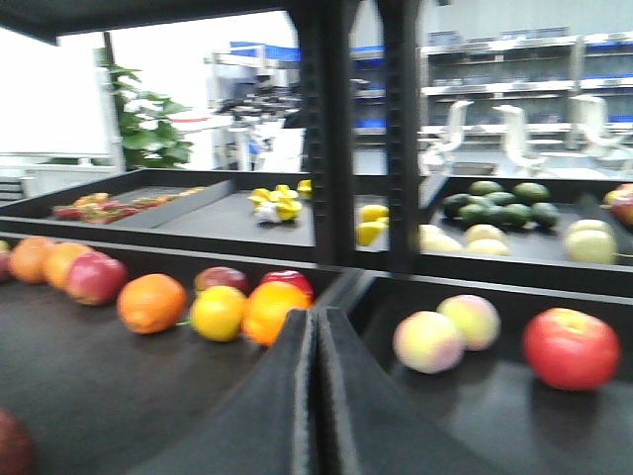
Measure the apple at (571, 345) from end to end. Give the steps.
Real size ≈ 9.4 cm
Edges: (557, 388), (582, 313)
Size in the image = sqrt((582 - 557)^2 + (388 - 313)^2) = 79 px
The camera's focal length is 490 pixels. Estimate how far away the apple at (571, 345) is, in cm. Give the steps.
Depth = focal length * real size / size in the image = 490 * 9.4 / 79 = 58.3 cm
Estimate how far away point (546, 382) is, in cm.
59.0
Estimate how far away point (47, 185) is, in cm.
205.4
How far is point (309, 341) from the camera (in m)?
0.10
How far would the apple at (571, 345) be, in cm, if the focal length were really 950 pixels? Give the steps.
Depth = focal length * real size / size in the image = 950 * 9.4 / 79 = 113.0 cm
